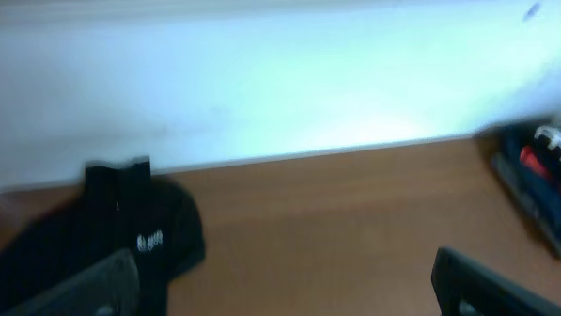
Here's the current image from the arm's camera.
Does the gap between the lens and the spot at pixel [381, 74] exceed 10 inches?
Yes.
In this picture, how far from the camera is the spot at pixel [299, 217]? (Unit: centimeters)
Around 63.0 centimeters.
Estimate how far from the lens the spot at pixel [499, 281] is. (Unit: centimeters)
About 6.8 centimeters from the camera.
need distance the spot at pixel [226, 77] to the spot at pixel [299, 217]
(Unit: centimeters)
Approximately 31.1 centimeters.
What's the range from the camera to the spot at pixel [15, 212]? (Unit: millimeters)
Looks like 635 millimeters.
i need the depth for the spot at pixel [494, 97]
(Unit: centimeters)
Roughly 65.7 centimeters.
